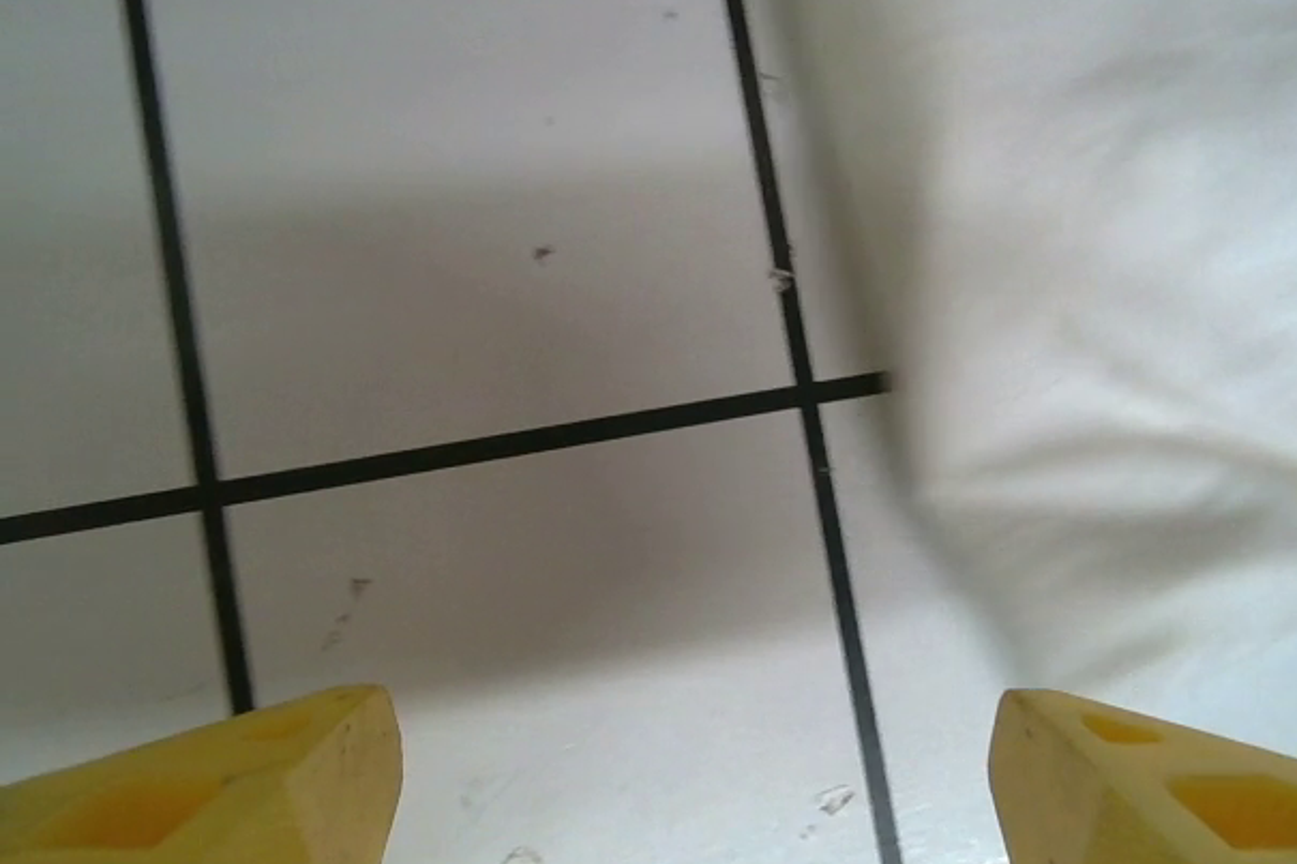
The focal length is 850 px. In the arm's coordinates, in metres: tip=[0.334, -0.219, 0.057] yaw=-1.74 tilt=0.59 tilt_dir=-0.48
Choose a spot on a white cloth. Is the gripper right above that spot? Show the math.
White cloth: at (1098, 110)
Where the gripper would land: (634, 654)
Gap right in the image: about 0.089 m
Gap up in the image: about 0.100 m
Image right, in the arm's axes = (cos(yaw), sin(yaw)) = (cos(-1.74), sin(-1.74)) = (-0.168, -0.986)
Image up, in the arm's axes = (-sin(yaw), cos(yaw)) = (0.986, -0.168)
Move = gap right * image right + gap up * image up = 0.089 * (-0.168, -0.986) + 0.100 * (0.986, -0.168) = (0.084, -0.105) m
Goal = tip + move = (0.334, -0.219) + (0.084, -0.105) = (0.418, -0.324) m
Length of the move = sqrt(0.084^2 + (-0.105)^2) = 0.134 m
Lined up (within 0.02 m)? 0.134 >= 0.02, so no
